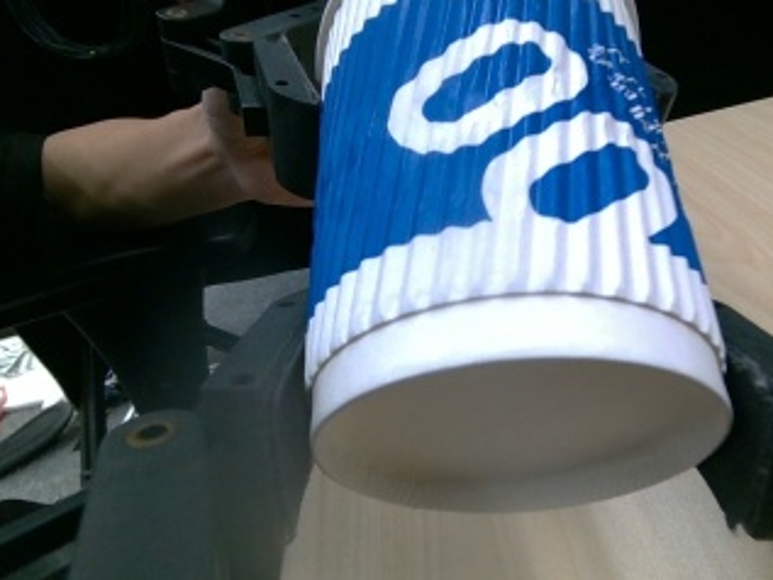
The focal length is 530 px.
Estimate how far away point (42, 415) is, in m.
1.21
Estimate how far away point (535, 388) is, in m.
0.07
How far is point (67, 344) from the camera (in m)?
1.06
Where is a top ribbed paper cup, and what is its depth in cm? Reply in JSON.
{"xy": [515, 357], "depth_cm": 5.9}
